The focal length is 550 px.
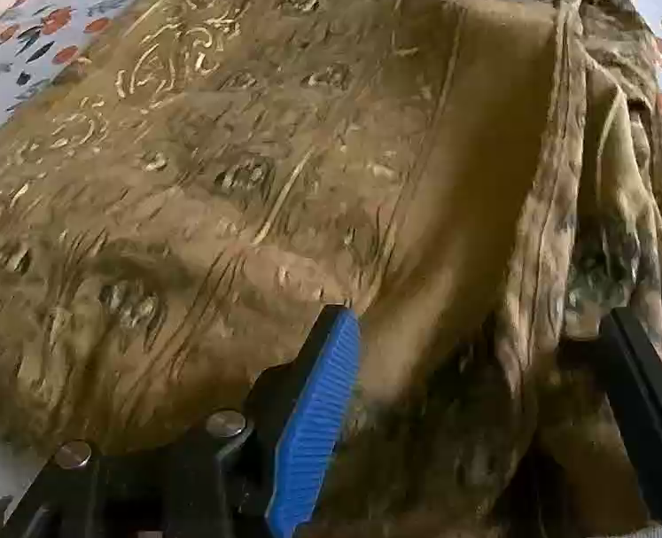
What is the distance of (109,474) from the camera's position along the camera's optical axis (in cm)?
8.2

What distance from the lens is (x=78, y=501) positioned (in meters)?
0.07

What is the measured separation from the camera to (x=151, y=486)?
80 mm

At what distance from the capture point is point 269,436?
83 mm

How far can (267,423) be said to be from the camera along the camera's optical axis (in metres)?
0.09

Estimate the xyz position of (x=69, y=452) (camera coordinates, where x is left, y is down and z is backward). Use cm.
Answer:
(4.5, 3.1, -8.3)

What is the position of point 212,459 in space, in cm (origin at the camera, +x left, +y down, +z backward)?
(1.9, 2.8, -7.9)

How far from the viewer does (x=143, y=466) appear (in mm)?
84

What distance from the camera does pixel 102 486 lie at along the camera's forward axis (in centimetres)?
7.8

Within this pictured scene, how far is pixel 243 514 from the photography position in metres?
0.07

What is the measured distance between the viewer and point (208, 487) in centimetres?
7.3
